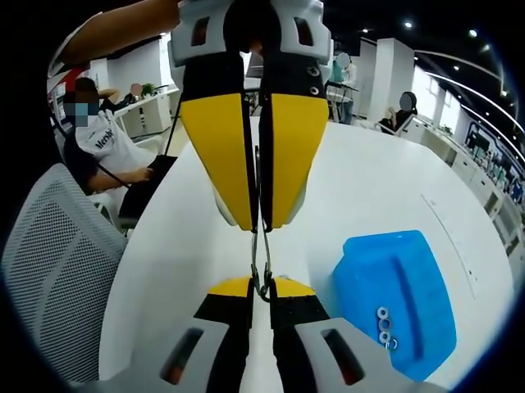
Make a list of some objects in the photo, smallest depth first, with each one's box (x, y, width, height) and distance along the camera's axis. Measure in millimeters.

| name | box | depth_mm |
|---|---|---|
| metal washer | [377, 306, 12, 13] | 124 |
| green potted plant | [142, 83, 14, 14] | 2344 |
| white desk | [114, 89, 66, 48] | 2413 |

